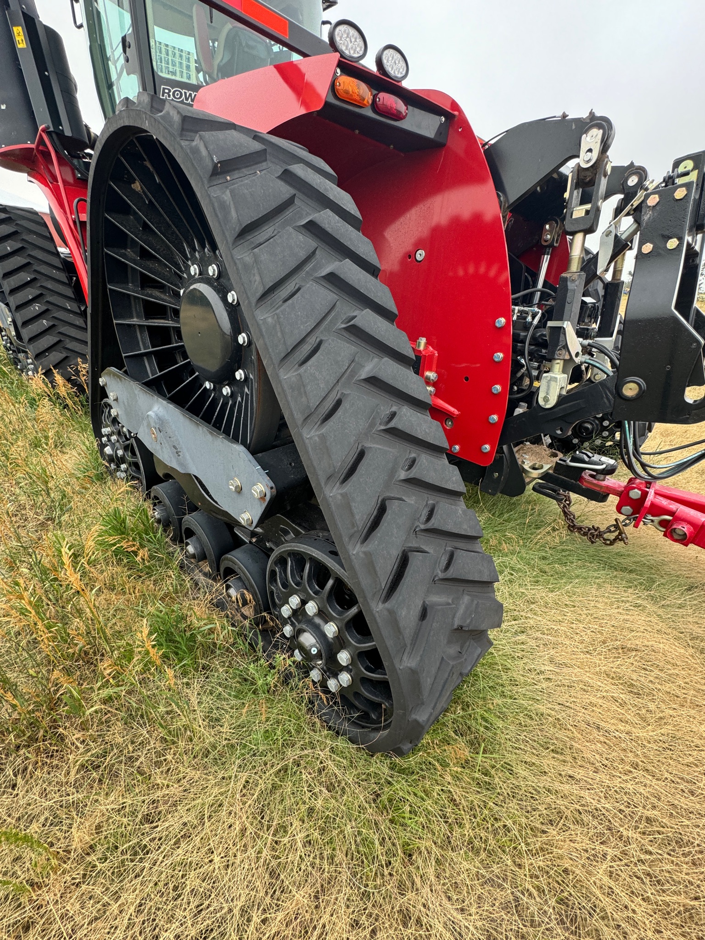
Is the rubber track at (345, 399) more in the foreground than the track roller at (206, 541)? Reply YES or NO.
YES
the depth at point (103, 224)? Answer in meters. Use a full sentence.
The distance between the lens and point (103, 224) is 2.00 m.
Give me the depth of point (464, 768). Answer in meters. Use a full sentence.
Along the camera's viewing axis, point (464, 768) is 1.62 m out.
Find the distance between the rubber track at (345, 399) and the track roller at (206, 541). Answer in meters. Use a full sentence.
The rubber track at (345, 399) and the track roller at (206, 541) sit about 0.86 m from each other.
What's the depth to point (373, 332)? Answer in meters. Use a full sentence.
Looking through the camera, point (373, 332) is about 1.41 m away.
